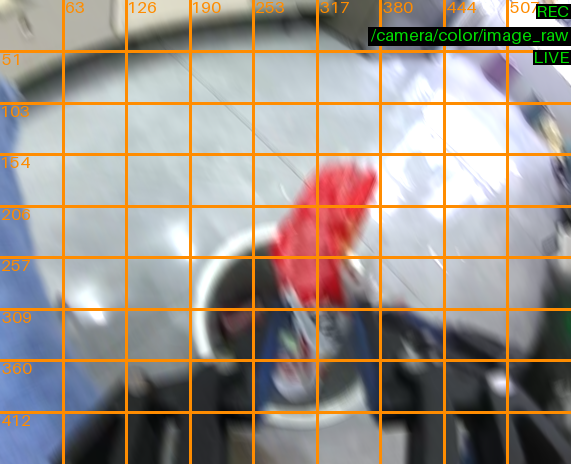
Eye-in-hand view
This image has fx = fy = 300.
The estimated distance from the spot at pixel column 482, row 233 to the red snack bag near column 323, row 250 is 114.0 centimetres.
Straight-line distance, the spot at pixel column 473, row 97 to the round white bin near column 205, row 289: 238.2 centimetres.
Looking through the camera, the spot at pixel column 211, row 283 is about 34.5 centimetres away.
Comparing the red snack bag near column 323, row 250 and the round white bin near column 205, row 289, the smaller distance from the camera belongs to the red snack bag.
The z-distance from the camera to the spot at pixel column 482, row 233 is 98.8 centimetres.
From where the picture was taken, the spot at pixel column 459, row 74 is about 199.9 centimetres away.
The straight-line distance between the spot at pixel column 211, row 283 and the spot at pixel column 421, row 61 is 222.8 centimetres.
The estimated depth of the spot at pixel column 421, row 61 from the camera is 177.7 centimetres.
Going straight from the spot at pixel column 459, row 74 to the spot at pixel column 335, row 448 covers 273.6 centimetres.
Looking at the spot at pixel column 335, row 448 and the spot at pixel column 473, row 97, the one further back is the spot at pixel column 473, row 97.
